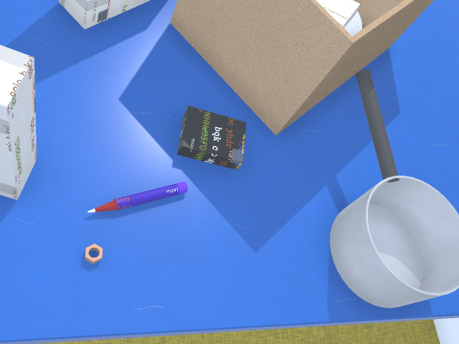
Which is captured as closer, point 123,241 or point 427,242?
point 123,241

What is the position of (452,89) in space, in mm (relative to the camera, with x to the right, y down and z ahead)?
(461, -172, 955)

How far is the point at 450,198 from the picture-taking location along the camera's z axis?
809 millimetres

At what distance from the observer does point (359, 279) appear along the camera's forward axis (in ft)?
2.069

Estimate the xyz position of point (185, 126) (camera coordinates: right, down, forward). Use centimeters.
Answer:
(-6.3, -6.5, 65.3)

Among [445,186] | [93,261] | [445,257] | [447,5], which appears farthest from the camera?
[447,5]

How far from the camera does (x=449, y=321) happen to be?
1517 mm

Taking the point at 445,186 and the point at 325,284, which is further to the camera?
the point at 445,186

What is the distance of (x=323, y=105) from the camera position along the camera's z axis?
80.4cm

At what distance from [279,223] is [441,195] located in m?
0.239

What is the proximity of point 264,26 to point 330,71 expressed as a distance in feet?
0.368

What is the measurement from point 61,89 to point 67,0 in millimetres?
149

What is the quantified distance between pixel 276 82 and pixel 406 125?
12.57 inches

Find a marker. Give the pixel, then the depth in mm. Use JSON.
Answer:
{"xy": [143, 198], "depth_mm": 595}

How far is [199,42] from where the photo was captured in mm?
744

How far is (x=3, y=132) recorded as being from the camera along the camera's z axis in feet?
1.393

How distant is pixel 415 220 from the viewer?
0.723m

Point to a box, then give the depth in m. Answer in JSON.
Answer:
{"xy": [212, 138], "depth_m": 0.660}

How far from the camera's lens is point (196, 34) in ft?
2.422
